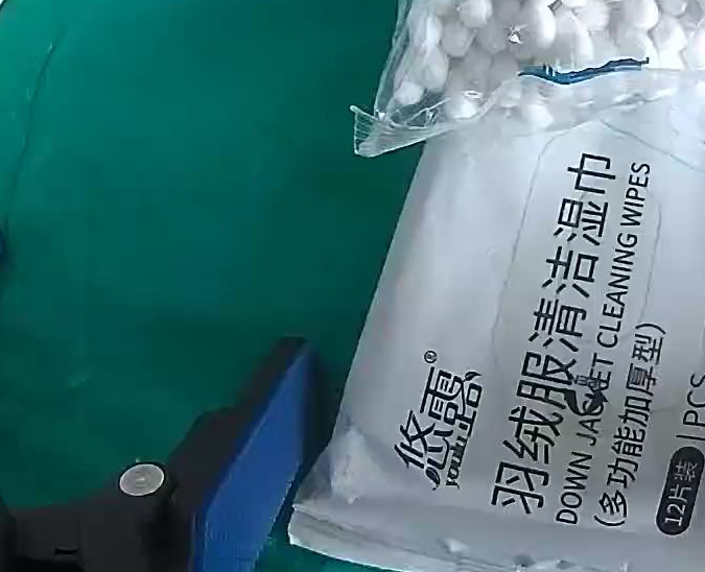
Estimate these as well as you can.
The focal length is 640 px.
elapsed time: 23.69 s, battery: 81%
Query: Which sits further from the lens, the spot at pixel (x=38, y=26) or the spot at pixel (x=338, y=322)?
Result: That's the spot at pixel (x=38, y=26).
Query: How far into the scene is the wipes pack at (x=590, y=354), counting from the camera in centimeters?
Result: 10 centimeters, roughly.
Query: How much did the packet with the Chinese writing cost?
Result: The photo can't tell me that.
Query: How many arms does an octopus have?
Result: Eight
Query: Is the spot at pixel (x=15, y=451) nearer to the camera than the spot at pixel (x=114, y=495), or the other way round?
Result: That would be the spot at pixel (x=114, y=495).
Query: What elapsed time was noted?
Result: 23.69 s
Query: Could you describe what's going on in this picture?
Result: A white packet printed with black Chinese and English text lies on a green surface, with a clear plastic bag of small white rounded pieces above it. A black gripper finger with a blue pad reaches in from the lower left, close to the packet.
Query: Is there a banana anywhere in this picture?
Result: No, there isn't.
